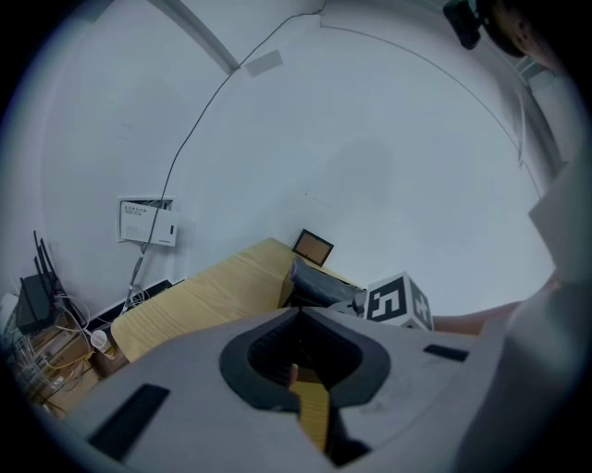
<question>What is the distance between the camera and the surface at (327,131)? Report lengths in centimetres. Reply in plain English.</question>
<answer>It's roughly 50.2 centimetres from the lens.</answer>
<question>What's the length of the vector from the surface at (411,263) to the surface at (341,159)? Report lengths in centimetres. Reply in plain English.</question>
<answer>My estimate is 55.8 centimetres.</answer>
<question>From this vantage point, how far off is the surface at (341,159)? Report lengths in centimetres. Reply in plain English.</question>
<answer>Looks like 51.6 centimetres.</answer>
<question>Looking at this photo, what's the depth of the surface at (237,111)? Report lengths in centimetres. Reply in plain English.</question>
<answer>Estimated at 54.7 centimetres.</answer>
